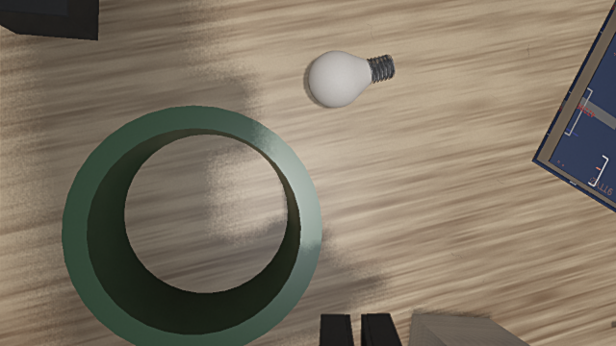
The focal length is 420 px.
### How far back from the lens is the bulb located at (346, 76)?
182 mm or so.

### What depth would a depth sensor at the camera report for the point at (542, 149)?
I'd say 225 mm.

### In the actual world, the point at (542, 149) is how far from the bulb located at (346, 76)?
Around 121 mm.

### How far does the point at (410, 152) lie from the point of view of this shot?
It's about 215 mm away.

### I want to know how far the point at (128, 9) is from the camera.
It's about 191 mm away.

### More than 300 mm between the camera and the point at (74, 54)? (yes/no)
No

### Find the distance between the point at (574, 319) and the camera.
That's 234 mm.

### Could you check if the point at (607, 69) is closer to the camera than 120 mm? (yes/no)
No

